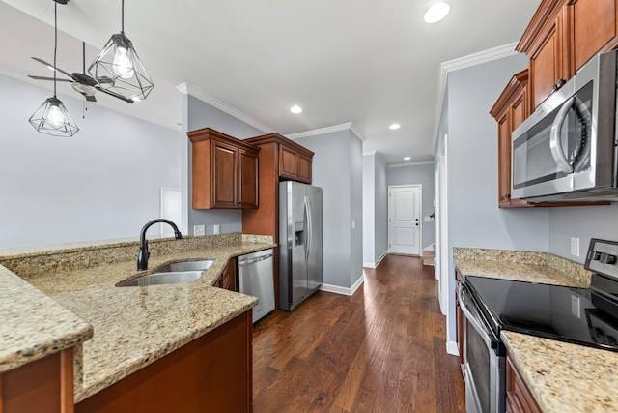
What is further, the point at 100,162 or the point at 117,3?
the point at 100,162

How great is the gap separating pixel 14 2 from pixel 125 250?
1.92 m

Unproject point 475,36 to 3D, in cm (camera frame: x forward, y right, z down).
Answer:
(190, 136, -138)

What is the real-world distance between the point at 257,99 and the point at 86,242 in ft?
7.63

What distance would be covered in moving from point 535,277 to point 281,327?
2327mm

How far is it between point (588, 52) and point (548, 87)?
0.29 metres

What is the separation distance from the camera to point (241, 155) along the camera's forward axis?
9.76 ft

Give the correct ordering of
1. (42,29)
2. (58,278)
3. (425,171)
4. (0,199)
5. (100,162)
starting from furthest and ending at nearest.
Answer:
(425,171) → (100,162) → (0,199) → (42,29) → (58,278)

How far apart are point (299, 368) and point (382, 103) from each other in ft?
10.3

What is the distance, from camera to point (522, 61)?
78.5 inches

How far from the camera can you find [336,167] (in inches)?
151

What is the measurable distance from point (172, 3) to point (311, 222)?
8.66ft

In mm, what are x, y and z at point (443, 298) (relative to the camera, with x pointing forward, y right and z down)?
(2850, 1647, 1122)

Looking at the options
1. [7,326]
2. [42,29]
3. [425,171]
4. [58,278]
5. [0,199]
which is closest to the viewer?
[7,326]

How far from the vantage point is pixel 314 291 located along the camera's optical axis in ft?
12.2

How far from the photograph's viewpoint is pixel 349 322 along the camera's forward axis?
2.77 m

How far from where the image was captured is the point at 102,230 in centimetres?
357

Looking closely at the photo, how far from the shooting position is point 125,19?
5.82 ft

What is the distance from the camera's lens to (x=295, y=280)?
3.17m

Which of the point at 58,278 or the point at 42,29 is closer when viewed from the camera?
the point at 58,278

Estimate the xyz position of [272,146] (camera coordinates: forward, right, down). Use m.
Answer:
(3.12, -0.48, -0.80)

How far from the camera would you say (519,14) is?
1.68m

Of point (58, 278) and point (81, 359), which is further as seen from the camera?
point (58, 278)
